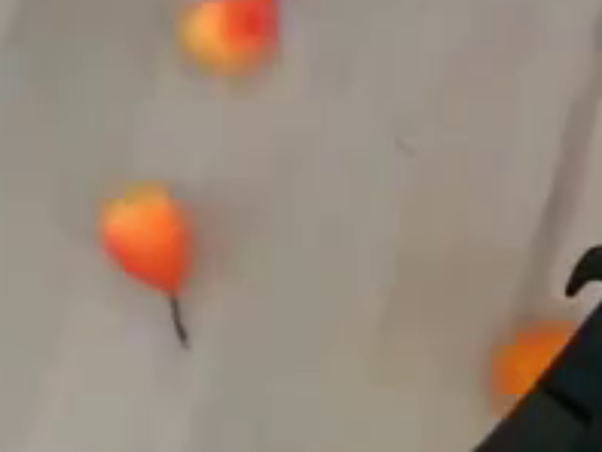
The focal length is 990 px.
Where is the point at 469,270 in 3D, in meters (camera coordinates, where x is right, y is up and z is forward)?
(0.058, -0.016, 0.346)

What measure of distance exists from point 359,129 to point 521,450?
28.4 cm

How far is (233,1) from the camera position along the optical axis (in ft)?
1.062

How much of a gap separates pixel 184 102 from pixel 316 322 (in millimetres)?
85

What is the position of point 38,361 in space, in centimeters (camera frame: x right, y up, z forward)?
(-7.7, -4.1, 34.3)

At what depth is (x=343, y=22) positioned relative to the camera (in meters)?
0.346

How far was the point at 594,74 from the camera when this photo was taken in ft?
1.142

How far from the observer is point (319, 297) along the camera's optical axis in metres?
0.345

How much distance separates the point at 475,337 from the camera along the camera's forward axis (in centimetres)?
34.6

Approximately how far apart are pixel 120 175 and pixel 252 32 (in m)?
0.063

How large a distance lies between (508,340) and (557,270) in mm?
30

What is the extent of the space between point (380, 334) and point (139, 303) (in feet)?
0.253

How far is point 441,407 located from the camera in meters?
0.346

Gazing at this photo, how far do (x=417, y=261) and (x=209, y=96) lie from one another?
0.089m

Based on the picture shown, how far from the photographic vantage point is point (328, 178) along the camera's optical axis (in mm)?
346

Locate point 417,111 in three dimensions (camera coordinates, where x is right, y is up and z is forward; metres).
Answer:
(0.040, 0.040, 0.347)

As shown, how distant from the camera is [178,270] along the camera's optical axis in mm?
329

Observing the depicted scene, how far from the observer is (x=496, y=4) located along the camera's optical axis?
0.347 metres
